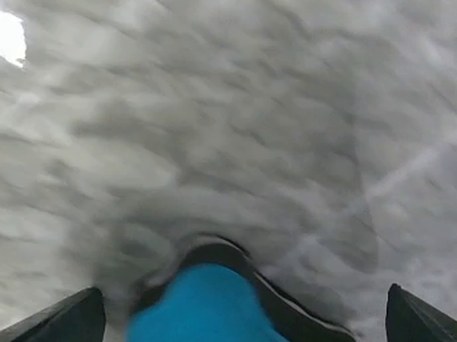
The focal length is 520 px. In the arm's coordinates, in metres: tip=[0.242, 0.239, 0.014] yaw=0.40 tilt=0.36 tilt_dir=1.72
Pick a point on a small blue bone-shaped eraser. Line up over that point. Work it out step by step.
Small blue bone-shaped eraser: pixel (213, 324)
Going straight down, the gripper lands at: (241, 300)
Error right in the image ≈ -0.007 m
Error up in the image ≈ 0.004 m
Image right, in the arm's axes = (cos(yaw), sin(yaw)) = (cos(0.40), sin(0.40)) = (0.921, 0.389)
Image up, in the arm's axes = (-sin(yaw), cos(yaw)) = (-0.389, 0.921)
Move = error right * image right + error up * image up = -0.007 * (0.921, 0.389) + 0.004 * (-0.389, 0.921) = (-0.008, 0.001) m
Target = tip + move = (0.242, 0.239) + (-0.008, 0.001) = (0.234, 0.240) m
Length of the move = sqrt((-0.008)^2 + 0.001^2) = 0.008 m
Lined up before moving (within 0.02 m)? 0.008 < 0.02, so yes
